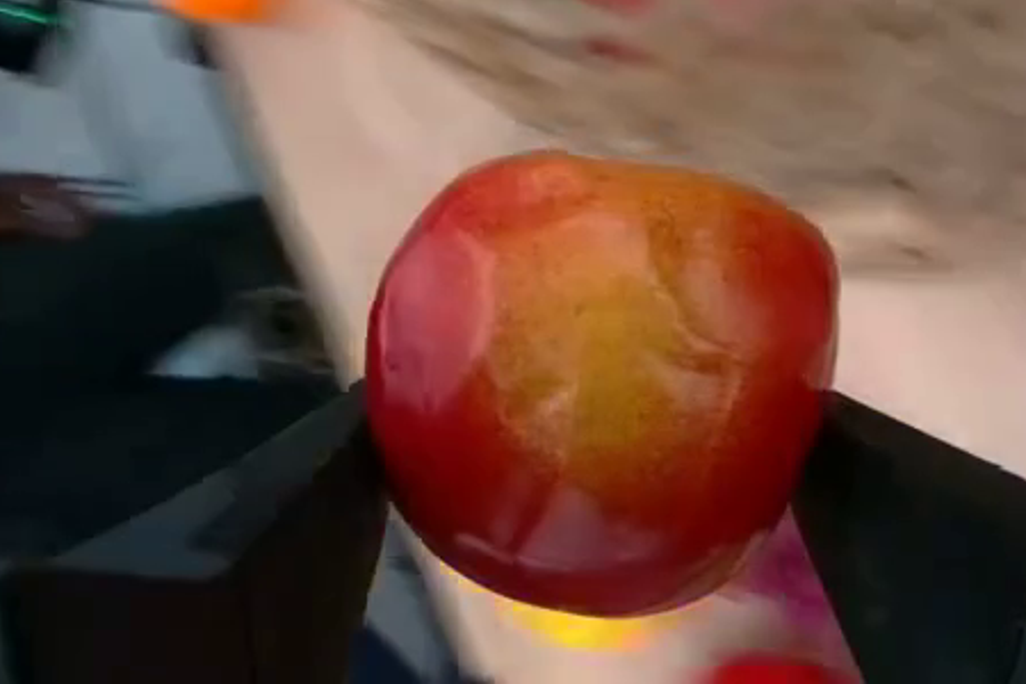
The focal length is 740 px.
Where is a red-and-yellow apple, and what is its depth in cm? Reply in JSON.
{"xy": [600, 377], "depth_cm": 7.9}
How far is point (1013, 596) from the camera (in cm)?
6.3
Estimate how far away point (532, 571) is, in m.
0.085
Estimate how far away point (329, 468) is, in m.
0.076
